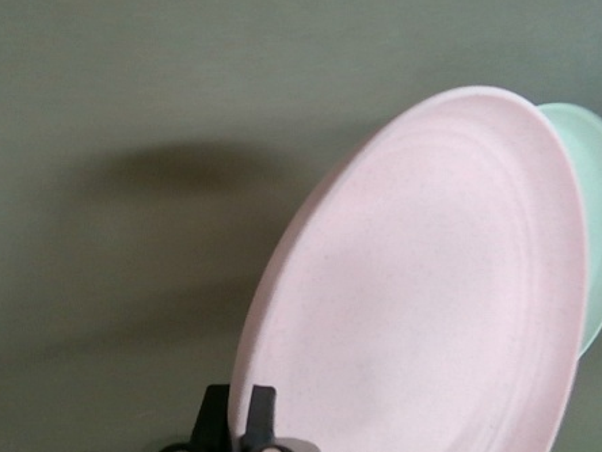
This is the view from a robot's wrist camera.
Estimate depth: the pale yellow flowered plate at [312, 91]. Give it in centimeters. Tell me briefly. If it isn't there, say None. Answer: None
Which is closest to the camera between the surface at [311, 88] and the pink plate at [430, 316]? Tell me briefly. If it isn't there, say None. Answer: The pink plate at [430, 316] sits closer.
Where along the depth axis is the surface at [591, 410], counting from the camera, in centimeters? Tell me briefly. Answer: 46.0 centimeters.
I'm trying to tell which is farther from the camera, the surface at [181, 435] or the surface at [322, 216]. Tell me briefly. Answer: That's the surface at [181, 435].
